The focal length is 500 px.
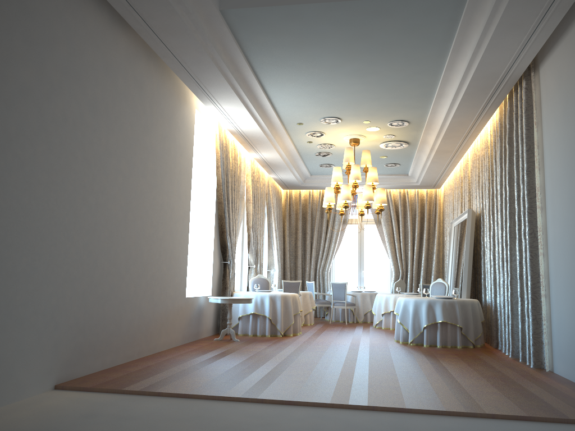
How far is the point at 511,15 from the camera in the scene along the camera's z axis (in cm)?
553

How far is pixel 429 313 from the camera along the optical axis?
29.0ft

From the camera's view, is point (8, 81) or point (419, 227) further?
point (419, 227)

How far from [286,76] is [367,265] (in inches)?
609

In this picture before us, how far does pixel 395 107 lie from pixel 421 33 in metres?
2.75

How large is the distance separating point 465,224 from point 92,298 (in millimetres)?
7905

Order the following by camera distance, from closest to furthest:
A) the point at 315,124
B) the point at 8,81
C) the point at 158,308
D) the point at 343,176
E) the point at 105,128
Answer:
the point at 8,81, the point at 105,128, the point at 158,308, the point at 315,124, the point at 343,176

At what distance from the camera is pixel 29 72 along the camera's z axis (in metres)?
4.52

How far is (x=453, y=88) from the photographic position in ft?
26.2

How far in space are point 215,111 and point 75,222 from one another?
4279 millimetres

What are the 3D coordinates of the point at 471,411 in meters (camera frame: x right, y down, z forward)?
(1.58, 1.68, 4.28)

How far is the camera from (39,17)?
4.66 meters

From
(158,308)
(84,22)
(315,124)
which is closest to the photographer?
(84,22)

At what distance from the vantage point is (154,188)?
7.14 meters

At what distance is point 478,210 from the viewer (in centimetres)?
1032

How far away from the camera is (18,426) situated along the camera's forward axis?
367cm

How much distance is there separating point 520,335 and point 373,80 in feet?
14.7

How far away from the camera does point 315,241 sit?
15838 millimetres

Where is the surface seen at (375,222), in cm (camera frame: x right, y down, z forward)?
(281, 22, 1580)

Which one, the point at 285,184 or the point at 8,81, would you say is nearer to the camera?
the point at 8,81

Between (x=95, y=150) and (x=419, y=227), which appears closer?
(x=95, y=150)

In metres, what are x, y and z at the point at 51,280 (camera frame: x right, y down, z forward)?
(-2.29, 0.63, 4.85)

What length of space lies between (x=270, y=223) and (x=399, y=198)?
421 centimetres
